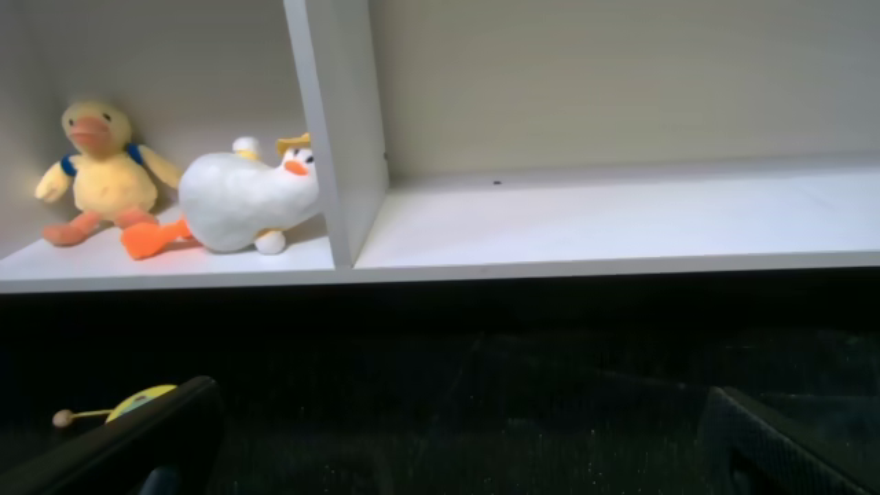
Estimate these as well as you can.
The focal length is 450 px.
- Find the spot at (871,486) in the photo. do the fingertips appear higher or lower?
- higher
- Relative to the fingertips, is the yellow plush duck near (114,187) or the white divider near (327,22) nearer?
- the white divider
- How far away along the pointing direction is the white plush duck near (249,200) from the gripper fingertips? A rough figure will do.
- around 9 inches
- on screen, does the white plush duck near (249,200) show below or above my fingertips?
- above
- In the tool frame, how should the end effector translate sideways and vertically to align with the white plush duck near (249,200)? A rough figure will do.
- left 6 inches / down 2 inches
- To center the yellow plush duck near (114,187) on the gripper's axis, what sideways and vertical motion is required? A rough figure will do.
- left 12 inches / down 3 inches
